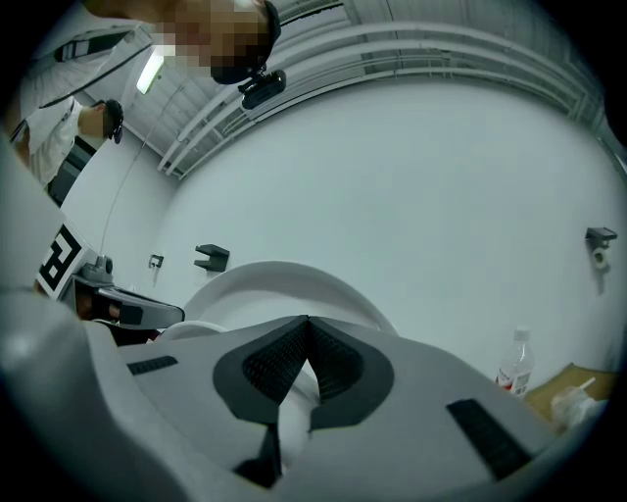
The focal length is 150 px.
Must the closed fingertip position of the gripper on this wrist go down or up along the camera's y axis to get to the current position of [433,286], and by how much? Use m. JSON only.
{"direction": "down", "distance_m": 0.043}

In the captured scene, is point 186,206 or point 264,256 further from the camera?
point 186,206

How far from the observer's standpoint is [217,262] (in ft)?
1.93

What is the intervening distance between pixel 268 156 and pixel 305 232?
26.85 inches

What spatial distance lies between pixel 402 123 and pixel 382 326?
2.869ft

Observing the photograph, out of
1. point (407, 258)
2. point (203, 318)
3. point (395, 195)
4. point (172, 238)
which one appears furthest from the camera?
point (172, 238)

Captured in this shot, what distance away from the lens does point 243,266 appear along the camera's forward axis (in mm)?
197

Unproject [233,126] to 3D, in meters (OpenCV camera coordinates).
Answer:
(-0.901, -1.385, 1.324)

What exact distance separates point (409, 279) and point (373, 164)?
43.1cm

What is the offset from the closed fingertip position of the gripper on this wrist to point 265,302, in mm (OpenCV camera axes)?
(-56, 23, 83)

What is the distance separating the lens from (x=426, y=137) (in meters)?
0.45

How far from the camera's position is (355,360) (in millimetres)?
60

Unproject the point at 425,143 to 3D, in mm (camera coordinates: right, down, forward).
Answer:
(461, -415, 437)

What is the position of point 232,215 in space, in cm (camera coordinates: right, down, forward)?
(-42.2, -16.7, 73.2)

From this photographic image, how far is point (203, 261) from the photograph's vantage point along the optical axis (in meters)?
0.57

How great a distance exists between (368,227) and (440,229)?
0.20 m

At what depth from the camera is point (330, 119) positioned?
76.6cm

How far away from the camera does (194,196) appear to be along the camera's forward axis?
3.970 feet

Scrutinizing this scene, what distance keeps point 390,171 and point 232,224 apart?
73.9cm

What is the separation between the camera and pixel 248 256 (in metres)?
0.56

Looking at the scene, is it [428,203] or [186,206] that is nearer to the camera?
[428,203]

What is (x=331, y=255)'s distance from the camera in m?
0.43

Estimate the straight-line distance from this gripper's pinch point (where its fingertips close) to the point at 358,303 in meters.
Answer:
0.06

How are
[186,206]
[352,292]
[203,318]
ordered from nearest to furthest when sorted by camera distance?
[352,292] < [203,318] < [186,206]

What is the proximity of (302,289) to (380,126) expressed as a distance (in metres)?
0.83

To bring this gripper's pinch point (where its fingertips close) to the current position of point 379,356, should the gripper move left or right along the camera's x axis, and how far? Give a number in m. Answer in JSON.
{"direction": "right", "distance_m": 0.038}

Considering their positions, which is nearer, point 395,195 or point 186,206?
point 395,195
